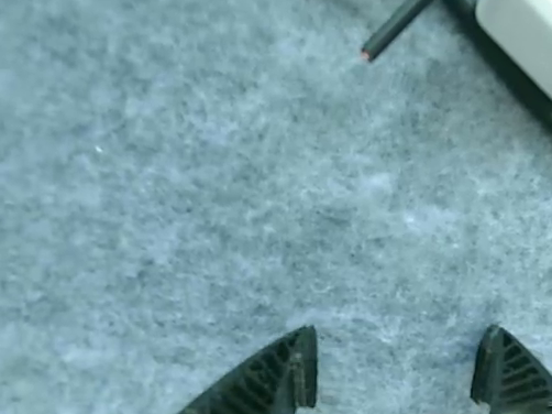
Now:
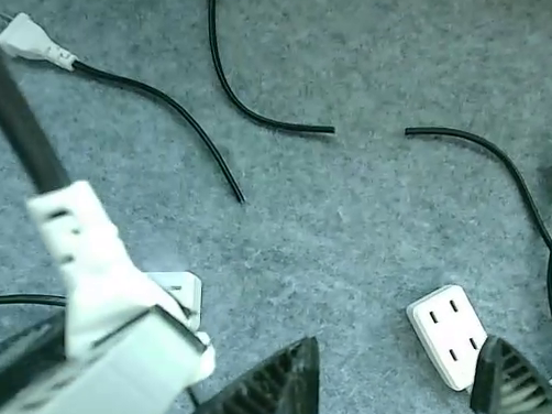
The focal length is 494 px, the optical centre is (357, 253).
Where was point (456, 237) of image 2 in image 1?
out of view
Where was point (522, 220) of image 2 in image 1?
out of view
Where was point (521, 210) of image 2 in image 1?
out of view
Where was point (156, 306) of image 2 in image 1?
moved
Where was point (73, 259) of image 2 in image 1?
moved
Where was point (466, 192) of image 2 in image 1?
out of view
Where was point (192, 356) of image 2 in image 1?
moved
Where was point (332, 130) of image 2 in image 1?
out of view
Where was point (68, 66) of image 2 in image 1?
out of view
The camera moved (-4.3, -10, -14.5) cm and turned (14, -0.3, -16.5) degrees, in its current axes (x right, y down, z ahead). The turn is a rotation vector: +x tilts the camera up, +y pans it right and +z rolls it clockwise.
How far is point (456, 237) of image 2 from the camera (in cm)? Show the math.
Same point in image 1: out of view, so can't triangulate
Depth by eye ≈ 28.7 cm
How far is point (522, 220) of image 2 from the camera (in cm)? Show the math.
Same point in image 1: out of view, so can't triangulate
Depth by eye ≈ 29.0 cm
